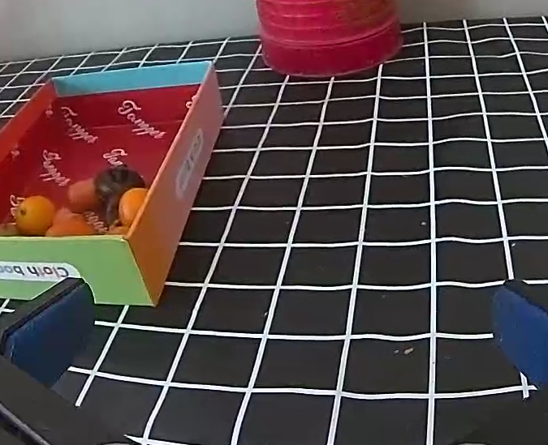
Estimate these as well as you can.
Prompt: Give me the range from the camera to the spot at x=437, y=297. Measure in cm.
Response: Maybe 32.9 centimetres.

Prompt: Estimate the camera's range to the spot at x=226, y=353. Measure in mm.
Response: It's about 325 millimetres away.

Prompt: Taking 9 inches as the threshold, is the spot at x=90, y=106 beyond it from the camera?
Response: yes

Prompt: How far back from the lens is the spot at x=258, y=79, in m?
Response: Roughly 0.588 metres.

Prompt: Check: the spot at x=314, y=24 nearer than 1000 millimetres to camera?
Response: yes

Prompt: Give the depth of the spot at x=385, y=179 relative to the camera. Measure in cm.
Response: Its depth is about 42.5 centimetres.

